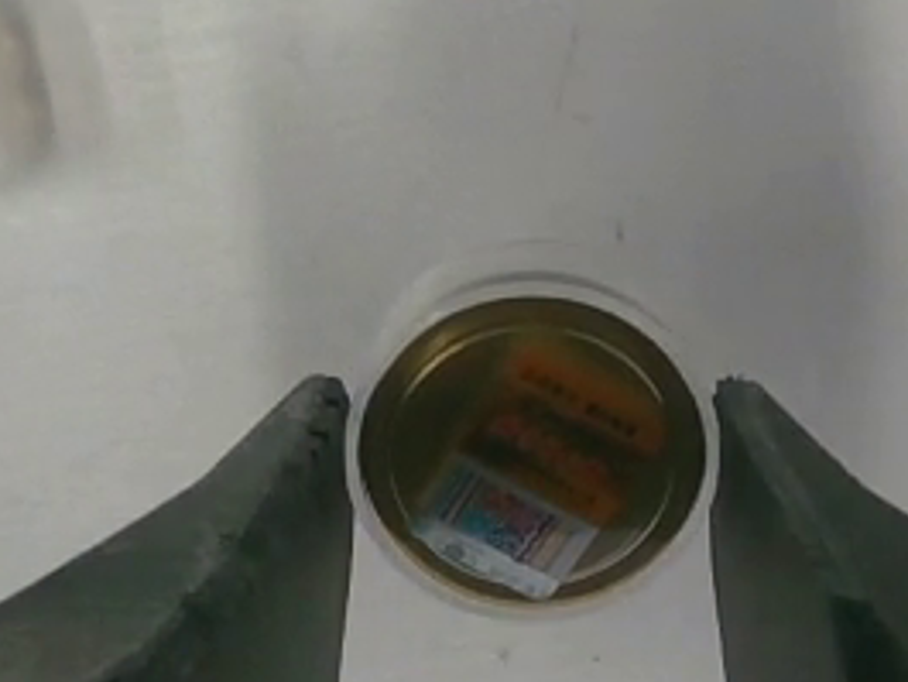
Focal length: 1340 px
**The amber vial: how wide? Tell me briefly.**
Looks like 3.5 cm.

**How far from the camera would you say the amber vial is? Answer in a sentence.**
The depth is 13.8 cm.

